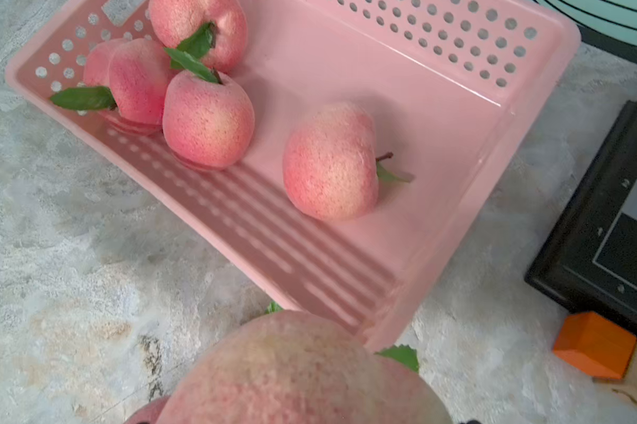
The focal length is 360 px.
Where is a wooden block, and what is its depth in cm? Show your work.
Pixel: (594, 344)
Edge pixels: (581, 370), (609, 321)
Span in pixels = sqrt((609 - 581)^2 + (370 - 321)^2) = 56 px
Physical span: about 3.6 cm
Distance from the camera = focal length * physical span / span in pixels = 360 * 3.6 / 56 = 23.1 cm
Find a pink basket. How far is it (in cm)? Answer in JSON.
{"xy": [376, 28], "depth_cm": 32.7}
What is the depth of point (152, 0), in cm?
29.6
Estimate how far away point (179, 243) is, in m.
0.310
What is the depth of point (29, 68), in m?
0.280
